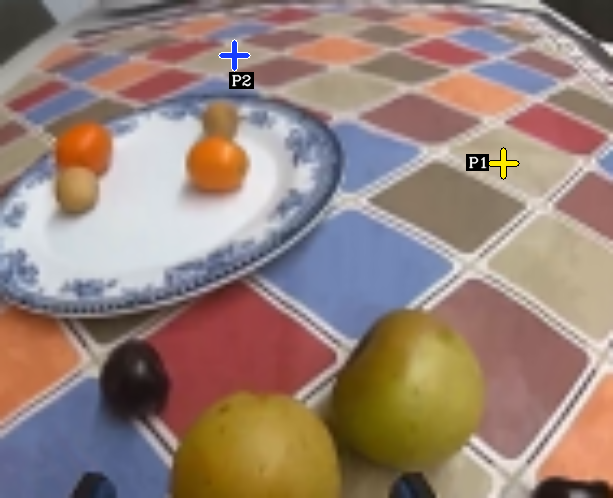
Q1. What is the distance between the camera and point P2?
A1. 475mm

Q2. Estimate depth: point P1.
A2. 295mm

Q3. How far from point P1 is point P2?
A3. 298mm

